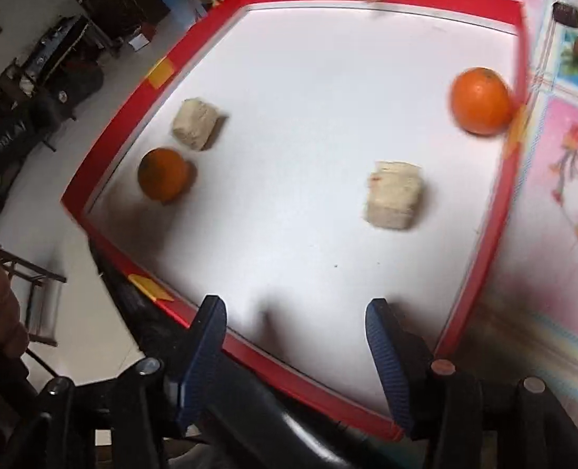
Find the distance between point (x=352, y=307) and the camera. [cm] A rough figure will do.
13
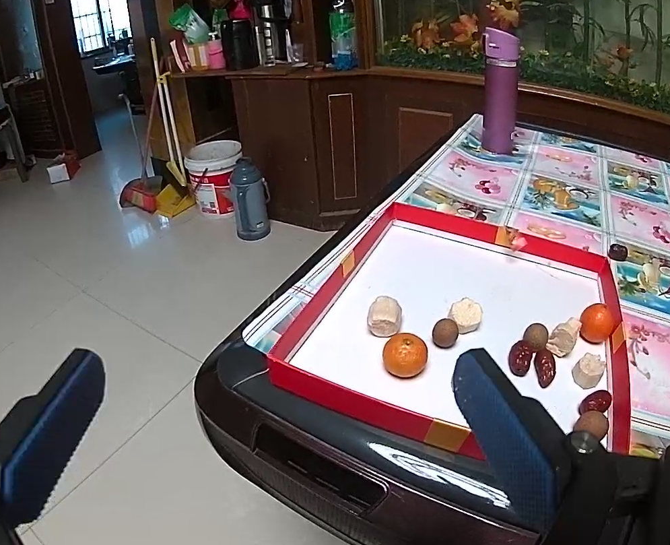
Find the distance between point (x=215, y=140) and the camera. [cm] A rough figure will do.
212
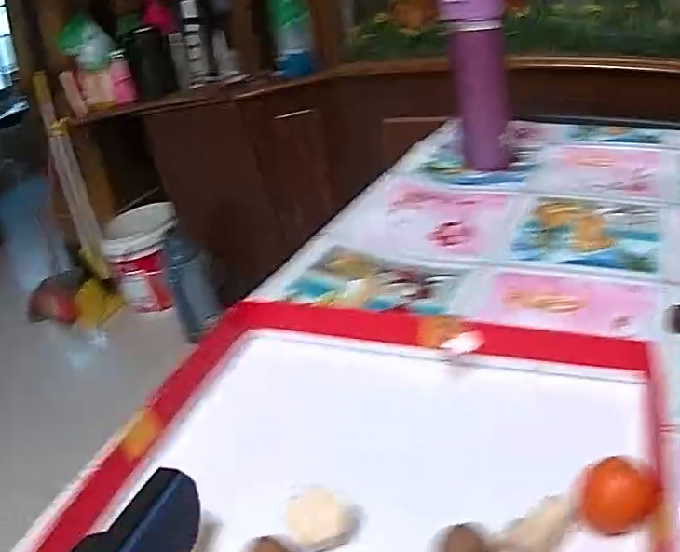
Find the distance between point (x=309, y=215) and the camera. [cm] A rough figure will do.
171
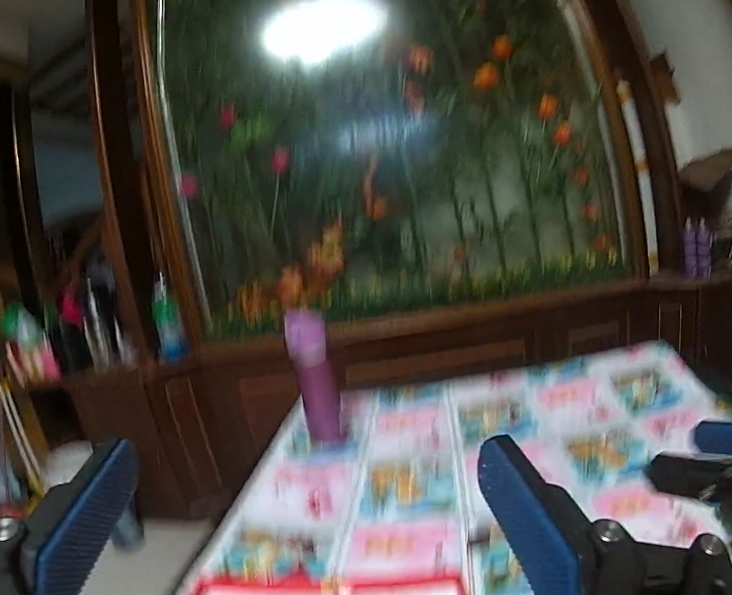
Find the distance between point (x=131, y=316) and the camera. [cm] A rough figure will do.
153
